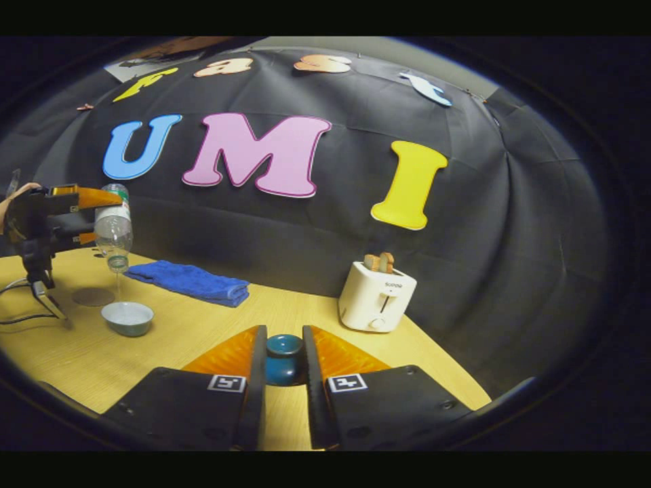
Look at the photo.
**Question:** 17 inches: is the cup at x=127, y=316 farther than that from the camera? Yes or no?
**Answer:** No.

**Question:** 6.1 inches: is the wooden table at x=173, y=346 farther than that from the camera? Yes or no?
**Answer:** Yes.

**Question:** 2 inches: is the lid at x=284, y=343 farther than that from the camera? Yes or no?
**Answer:** Yes.

